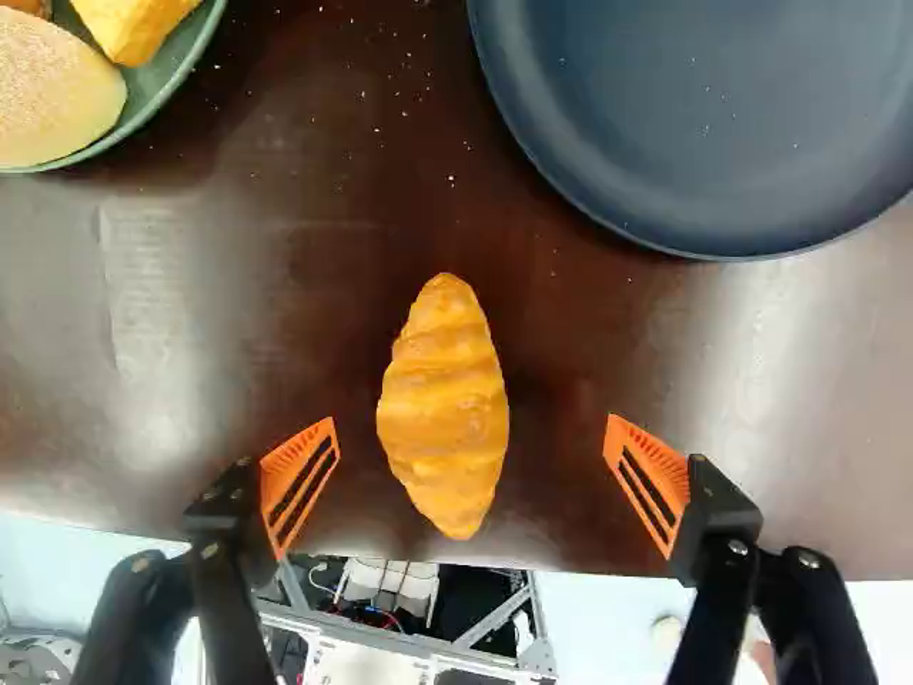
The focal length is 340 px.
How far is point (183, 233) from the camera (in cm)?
18.4
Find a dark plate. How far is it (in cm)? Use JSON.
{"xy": [692, 122], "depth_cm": 16.2}
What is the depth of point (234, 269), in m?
0.188
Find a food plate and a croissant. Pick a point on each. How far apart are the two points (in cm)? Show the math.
Food plate: pixel (161, 87), depth ~ 16.3 cm
Croissant: pixel (444, 407), depth ~ 15.4 cm
Gap in the image plane ~ 21.3 cm
Depth gap = 16.3 - 15.4 = 0.9 cm
Distance = sqrt(gap in the image plane**2 + depth gap**2) = sqrt(21.3**2 + 0.9**2) = 21.3 cm
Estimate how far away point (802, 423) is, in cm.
19.8
